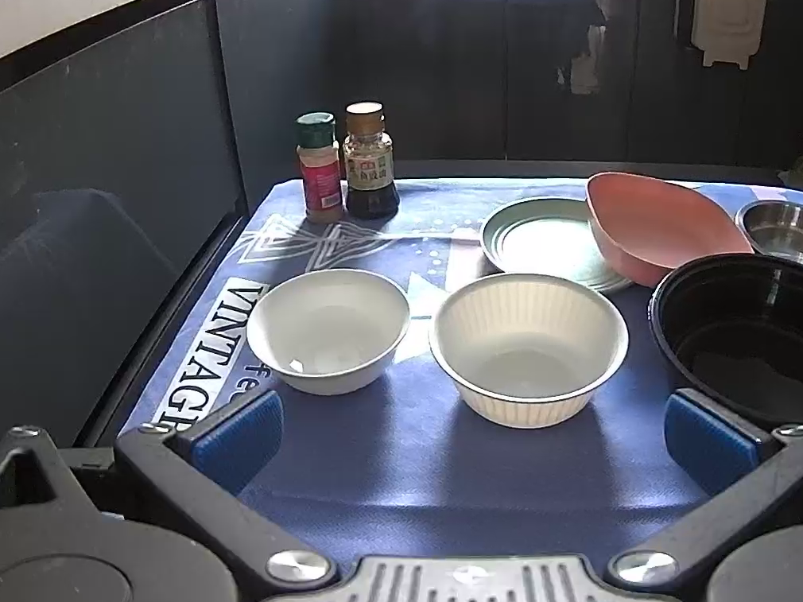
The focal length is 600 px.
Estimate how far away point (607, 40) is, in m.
1.484
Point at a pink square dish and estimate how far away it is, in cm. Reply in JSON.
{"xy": [662, 223], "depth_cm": 51.7}
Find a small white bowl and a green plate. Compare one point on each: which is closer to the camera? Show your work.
Small white bowl: pixel (328, 331), depth ≈ 39.9 cm
Green plate: pixel (539, 243), depth ≈ 51.8 cm
Depths: 39.9 < 51.8
Closer to the camera: small white bowl
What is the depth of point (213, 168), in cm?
73.4
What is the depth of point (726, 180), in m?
1.654
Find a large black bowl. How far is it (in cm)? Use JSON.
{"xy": [773, 339], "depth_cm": 40.1}
